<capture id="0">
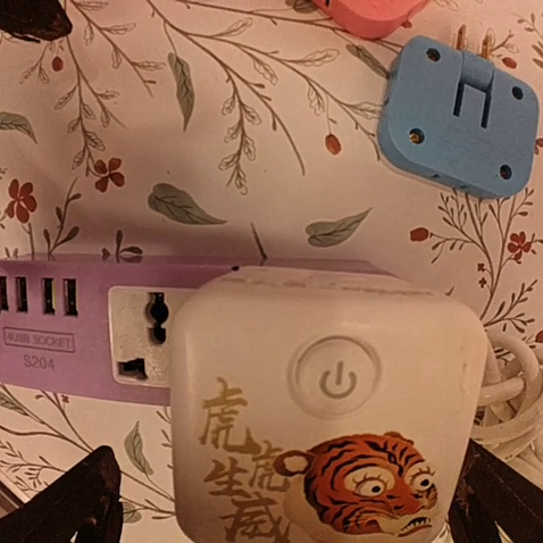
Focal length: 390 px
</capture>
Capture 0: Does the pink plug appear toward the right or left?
right

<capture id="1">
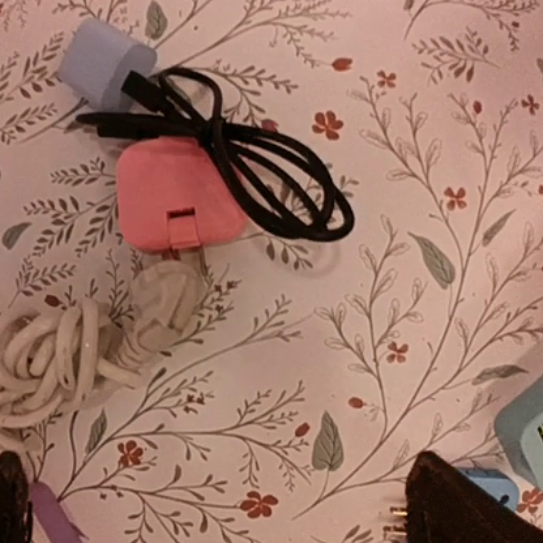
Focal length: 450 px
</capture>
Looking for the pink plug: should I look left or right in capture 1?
left

